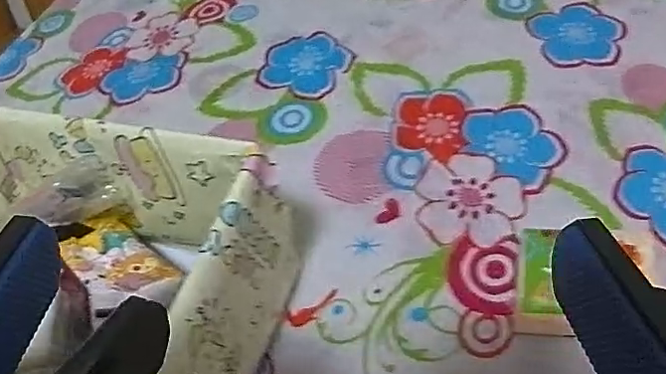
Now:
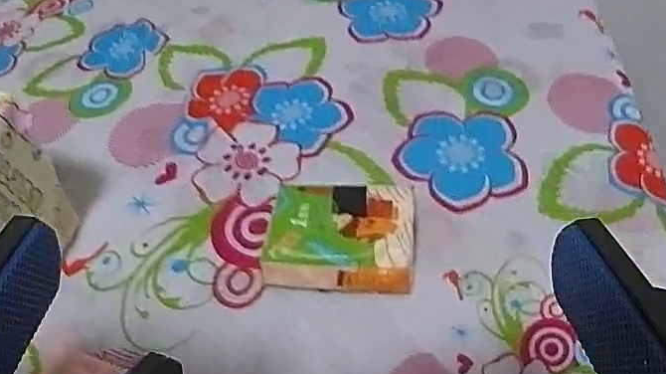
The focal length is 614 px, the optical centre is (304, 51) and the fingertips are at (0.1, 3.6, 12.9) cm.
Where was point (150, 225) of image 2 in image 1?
[380, 269]
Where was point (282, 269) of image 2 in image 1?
[538, 318]
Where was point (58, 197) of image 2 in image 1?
[290, 247]
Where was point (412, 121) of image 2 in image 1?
[624, 156]
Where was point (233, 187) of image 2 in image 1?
[461, 226]
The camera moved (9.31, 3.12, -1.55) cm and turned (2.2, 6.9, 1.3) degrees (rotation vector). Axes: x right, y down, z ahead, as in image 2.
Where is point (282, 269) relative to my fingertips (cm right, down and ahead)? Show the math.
Match in image 1: (538, 318)
Lens distortion: too large to triangulate
Depth ≈ 27.8 cm
Right of the camera ≈ -1.0 cm
Down from the camera ≈ 10.3 cm
From the fingertips = (right, down, depth) − fingertips = (-1.0, 10.3, 27.8) − (0.1, 3.6, 12.9) = (-1.1, 6.7, 14.9) cm
Is that point where the fingertips would close? no
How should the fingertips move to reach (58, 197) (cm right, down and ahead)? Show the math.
Match in image 1: (290, 247)
Lens distortion: too large to triangulate
Depth ≈ 30.7 cm
Right of the camera ≈ -13.3 cm
Down from the camera ≈ 7.9 cm
From the fingertips = (right, down, depth) − fingertips = (-13.3, 7.9, 30.7) − (0.1, 3.6, 12.9) = (-13.4, 4.3, 17.8) cm
Is that point where the fingertips would close? no
